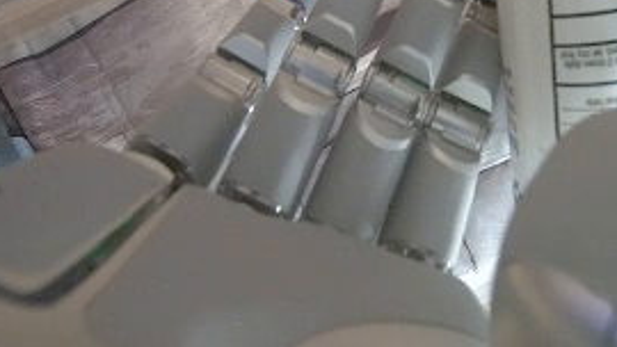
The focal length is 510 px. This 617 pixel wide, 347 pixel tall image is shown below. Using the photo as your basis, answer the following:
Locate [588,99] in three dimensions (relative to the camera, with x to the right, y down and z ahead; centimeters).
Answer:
(6.1, -1.5, 10.3)

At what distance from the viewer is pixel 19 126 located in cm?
74.6

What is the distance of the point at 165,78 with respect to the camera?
73.3cm

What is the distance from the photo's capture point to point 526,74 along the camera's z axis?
0.353 ft

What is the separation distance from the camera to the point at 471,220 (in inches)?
28.24

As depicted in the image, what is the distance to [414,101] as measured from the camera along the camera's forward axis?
0.113 meters

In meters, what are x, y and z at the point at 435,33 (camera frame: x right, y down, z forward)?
(0.030, -0.031, 0.113)

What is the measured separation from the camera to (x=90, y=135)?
0.787 metres

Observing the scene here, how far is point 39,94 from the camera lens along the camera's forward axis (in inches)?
29.34

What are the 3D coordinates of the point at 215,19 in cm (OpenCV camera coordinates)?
(-12.3, -19.7, 68.8)

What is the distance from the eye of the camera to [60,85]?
29.97 inches

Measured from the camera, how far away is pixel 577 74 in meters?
0.101
